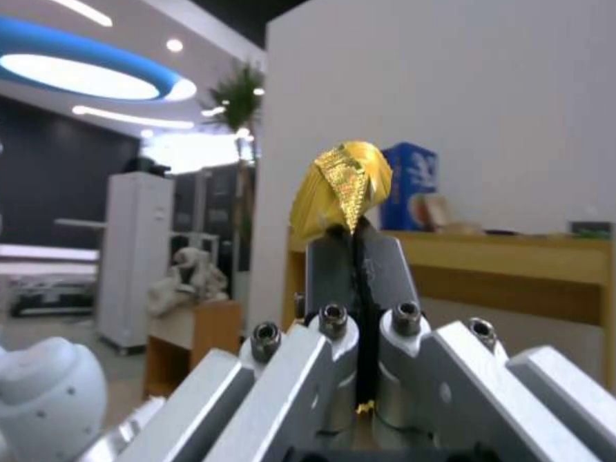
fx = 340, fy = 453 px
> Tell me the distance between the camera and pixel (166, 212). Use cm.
Approx. 296 centimetres
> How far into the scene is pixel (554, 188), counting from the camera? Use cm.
Approx. 145 centimetres
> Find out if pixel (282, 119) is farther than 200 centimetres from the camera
Yes
